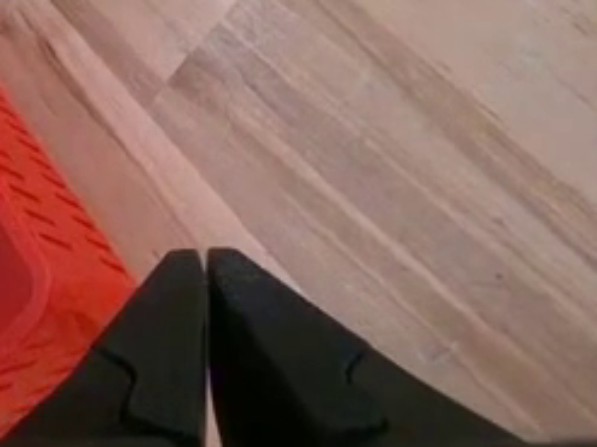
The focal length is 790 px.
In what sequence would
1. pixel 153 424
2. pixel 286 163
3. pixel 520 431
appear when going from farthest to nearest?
pixel 286 163 > pixel 520 431 > pixel 153 424

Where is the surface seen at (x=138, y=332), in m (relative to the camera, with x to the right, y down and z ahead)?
(-0.016, 0.011, 0.078)

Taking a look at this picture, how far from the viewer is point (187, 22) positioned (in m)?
0.197

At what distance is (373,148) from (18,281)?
0.100 meters

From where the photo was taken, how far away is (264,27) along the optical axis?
0.619 ft

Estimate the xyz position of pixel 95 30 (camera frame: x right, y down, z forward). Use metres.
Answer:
(-0.056, -0.053, 0.208)

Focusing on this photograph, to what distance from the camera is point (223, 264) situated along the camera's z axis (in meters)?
0.102

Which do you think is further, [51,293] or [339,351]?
[51,293]

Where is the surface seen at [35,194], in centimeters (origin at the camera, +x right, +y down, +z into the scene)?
(-5.7, -0.6, 16.4)

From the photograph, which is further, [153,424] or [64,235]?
[64,235]

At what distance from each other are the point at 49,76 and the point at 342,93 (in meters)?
0.086

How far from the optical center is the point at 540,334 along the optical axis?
159mm

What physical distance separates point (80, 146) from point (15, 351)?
0.261 feet

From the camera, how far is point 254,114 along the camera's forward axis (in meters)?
0.187

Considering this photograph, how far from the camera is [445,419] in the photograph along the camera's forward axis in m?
0.067

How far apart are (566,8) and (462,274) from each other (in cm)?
5.6

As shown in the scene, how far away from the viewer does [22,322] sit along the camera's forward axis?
13.3 cm

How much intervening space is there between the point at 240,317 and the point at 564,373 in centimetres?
9.1

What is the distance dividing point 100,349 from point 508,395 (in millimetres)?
104

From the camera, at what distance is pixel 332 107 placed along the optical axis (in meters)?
0.180

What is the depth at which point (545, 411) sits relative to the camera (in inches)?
6.20

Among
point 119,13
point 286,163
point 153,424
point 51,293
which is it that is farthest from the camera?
point 119,13

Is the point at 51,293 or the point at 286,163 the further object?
the point at 286,163
